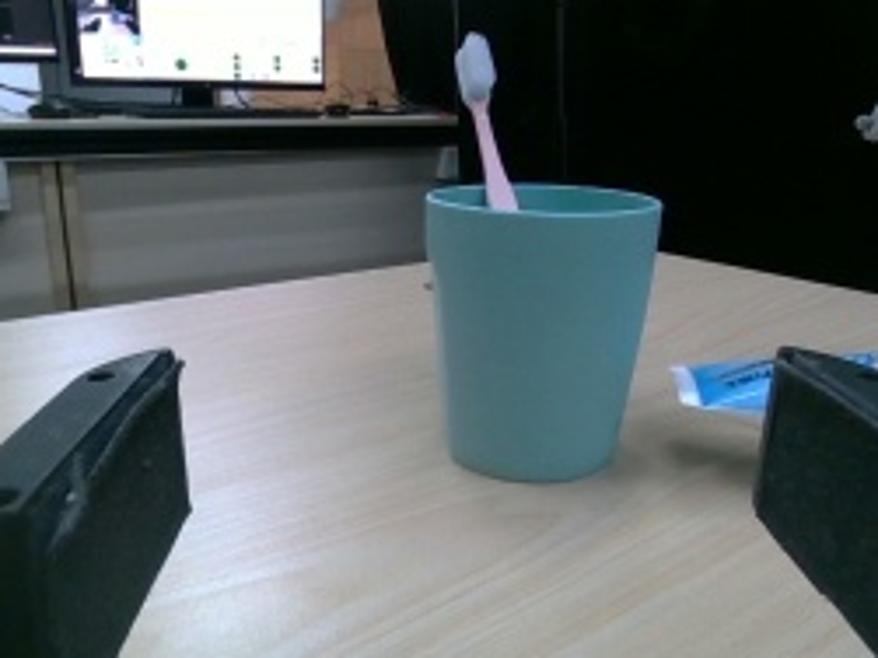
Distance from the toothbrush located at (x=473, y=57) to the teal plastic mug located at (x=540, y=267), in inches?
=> around 5 in
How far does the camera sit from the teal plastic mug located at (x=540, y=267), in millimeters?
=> around 249 mm
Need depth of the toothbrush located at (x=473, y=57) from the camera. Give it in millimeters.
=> around 322 mm
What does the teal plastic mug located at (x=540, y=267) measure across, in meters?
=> around 0.07 m
